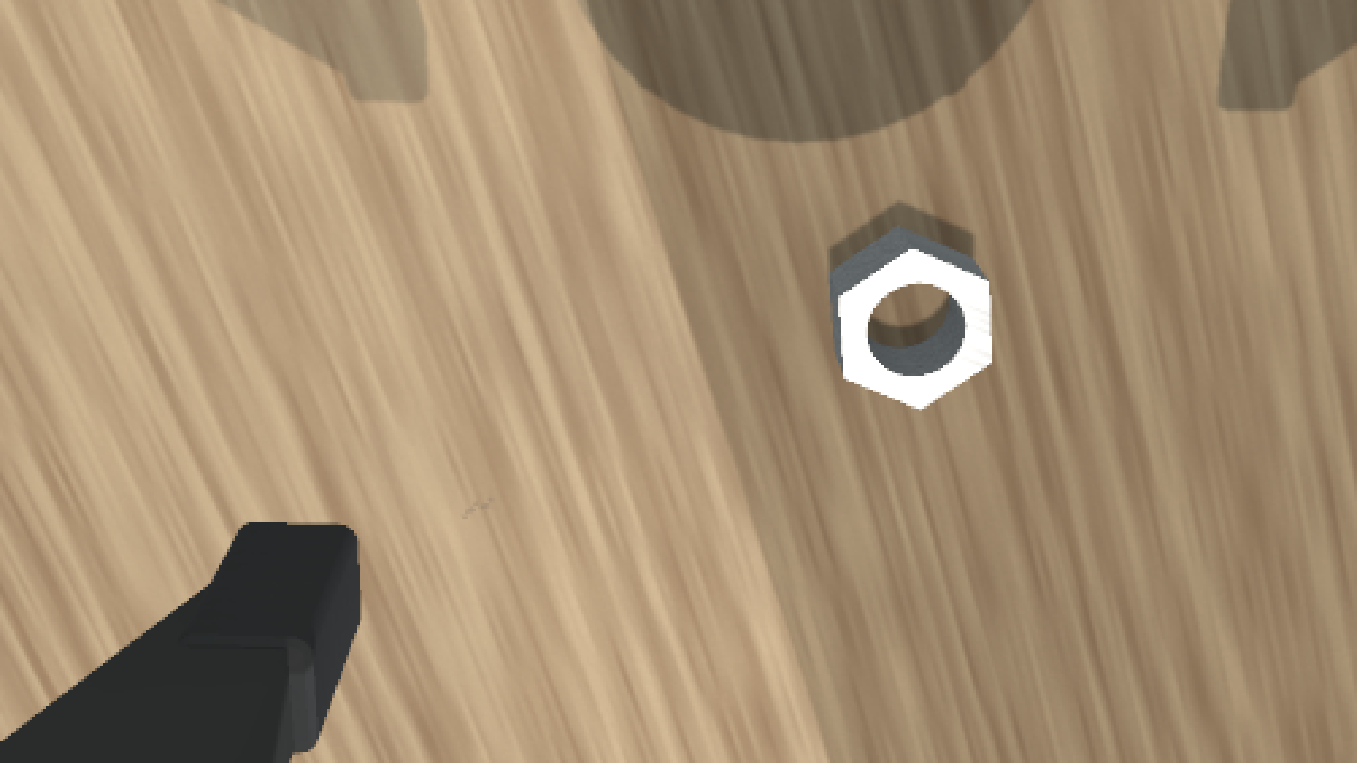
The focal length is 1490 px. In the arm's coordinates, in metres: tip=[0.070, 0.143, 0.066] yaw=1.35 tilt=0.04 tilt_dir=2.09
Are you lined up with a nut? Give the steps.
Nut: pixel (931, 355)
Going straight down, the gripper lands at: (824, 271)
Gap right in the image ~ 0.014 m
Gap up in the image ~ -0.009 m
Image right, in the arm's axes = (cos(yaw), sin(yaw)) = (cos(1.35), sin(1.35)) = (0.219, 0.976)
Image up, in the arm's axes = (-sin(yaw), cos(yaw)) = (-0.976, 0.219)
Move = gap right * image right + gap up * image up = 0.014 * (0.219, 0.976) + (-0.009) * (-0.976, 0.219) = (0.012, 0.012) m
Target = tip + move = (0.070, 0.143) + (0.012, 0.012) = (0.082, 0.155) m
Distance to move = sqrt(0.012**2 + 0.012**2) = 0.017 m
Lined up (within 0.02 m)? 0.017 < 0.02, so yes
